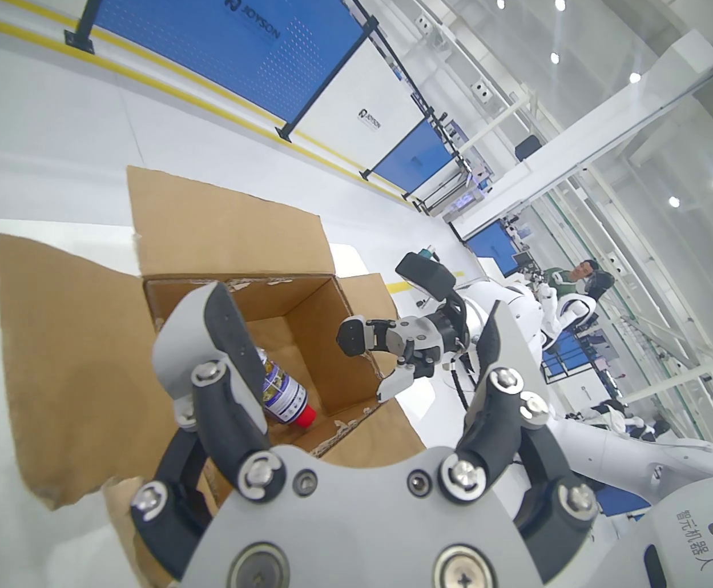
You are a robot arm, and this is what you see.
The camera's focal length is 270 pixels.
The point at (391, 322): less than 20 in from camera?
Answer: Yes
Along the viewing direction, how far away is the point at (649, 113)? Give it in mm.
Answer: 3215 mm
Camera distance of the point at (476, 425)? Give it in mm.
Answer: 72 mm
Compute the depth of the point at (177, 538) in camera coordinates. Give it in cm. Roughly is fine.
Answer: 6 cm
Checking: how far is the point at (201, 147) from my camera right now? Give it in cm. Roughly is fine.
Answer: 162 cm
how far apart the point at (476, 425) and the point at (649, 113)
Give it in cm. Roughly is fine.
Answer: 570 cm
